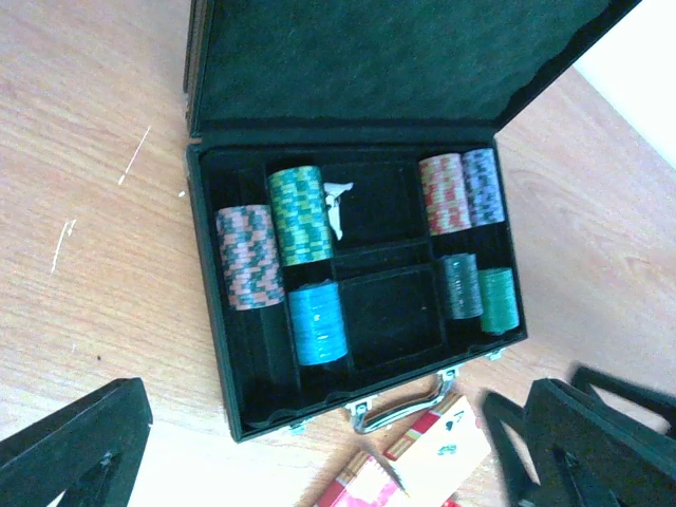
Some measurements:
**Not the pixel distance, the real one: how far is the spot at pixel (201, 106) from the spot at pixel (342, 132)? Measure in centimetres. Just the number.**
11.0

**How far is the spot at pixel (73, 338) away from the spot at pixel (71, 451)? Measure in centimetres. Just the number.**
23.1

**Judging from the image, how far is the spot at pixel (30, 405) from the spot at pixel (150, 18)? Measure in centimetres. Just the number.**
27.4

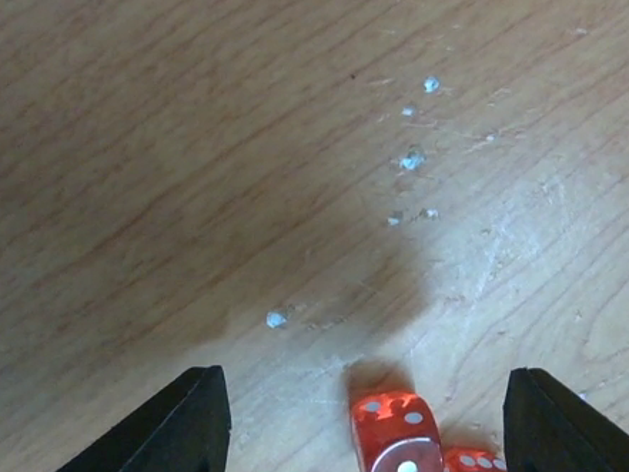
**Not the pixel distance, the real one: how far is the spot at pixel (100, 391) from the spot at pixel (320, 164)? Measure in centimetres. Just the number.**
6.1

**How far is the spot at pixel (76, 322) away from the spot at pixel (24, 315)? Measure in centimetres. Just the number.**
0.9

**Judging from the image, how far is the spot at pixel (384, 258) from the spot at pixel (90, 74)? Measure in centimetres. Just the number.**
6.4

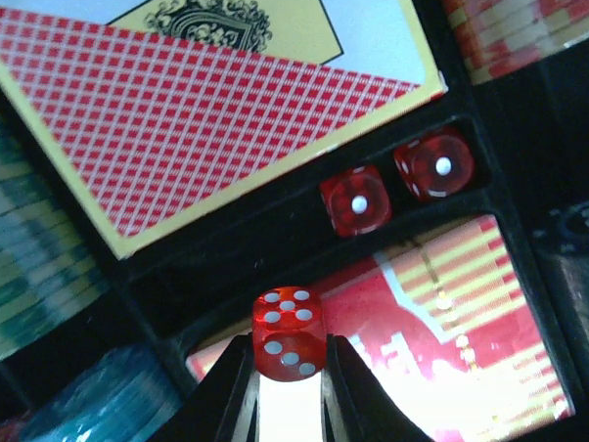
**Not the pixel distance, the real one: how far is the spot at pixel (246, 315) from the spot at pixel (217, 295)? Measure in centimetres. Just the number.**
1.1

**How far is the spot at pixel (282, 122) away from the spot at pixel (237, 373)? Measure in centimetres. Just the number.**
5.4

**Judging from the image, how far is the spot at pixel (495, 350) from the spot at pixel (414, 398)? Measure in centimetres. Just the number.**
2.6

